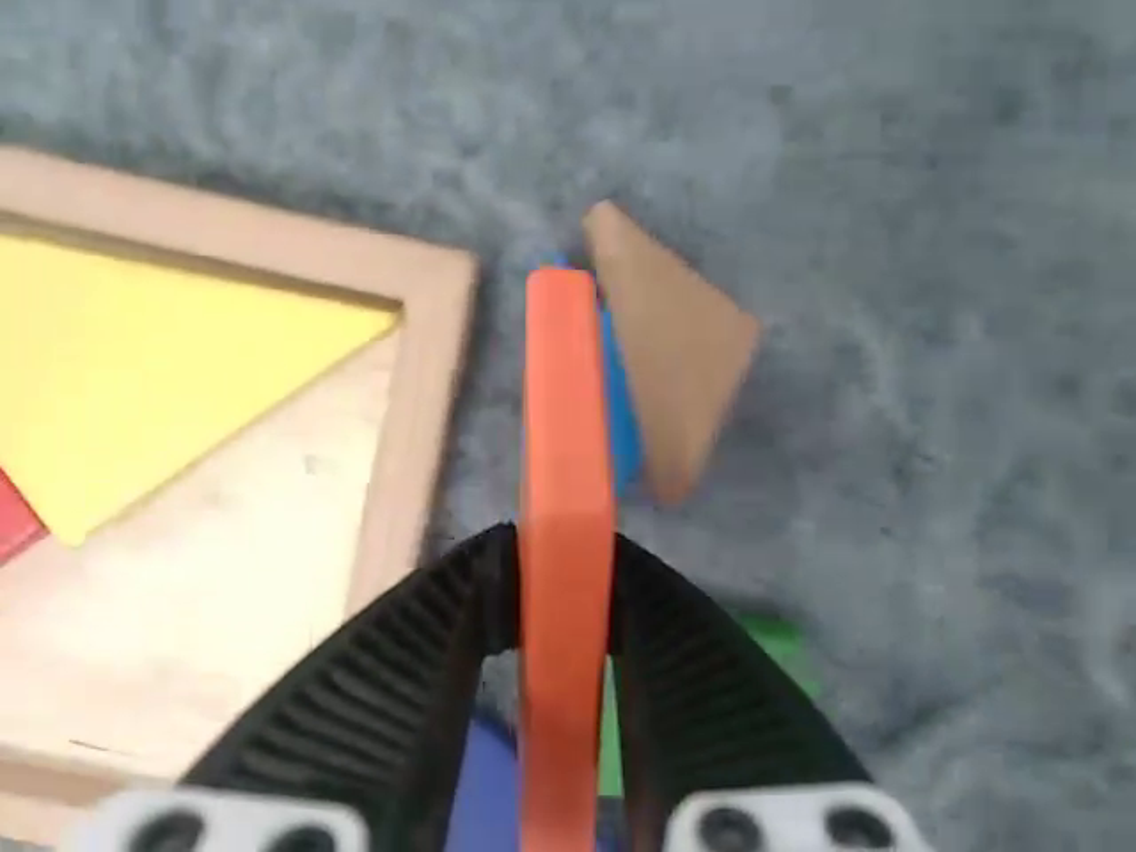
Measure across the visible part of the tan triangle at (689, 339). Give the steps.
Real size ≈ 2.5 cm
Endpoints: (621, 356), (759, 322)
Size in the image = sqrt((759 - 621)^2 + (356 - 322)^2) = 142 px
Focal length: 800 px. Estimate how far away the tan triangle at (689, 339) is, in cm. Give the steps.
Distance from the camera = focal length * real size / size in the image = 800 * 2.5 / 142 = 14.1 cm
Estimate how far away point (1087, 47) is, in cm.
13.1
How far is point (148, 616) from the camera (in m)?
0.149
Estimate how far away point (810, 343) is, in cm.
14.1
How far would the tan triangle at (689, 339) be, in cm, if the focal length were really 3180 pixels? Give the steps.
Distance from the camera = focal length * real size / size in the image = 3180 * 2.5 / 142 = 56.0 cm
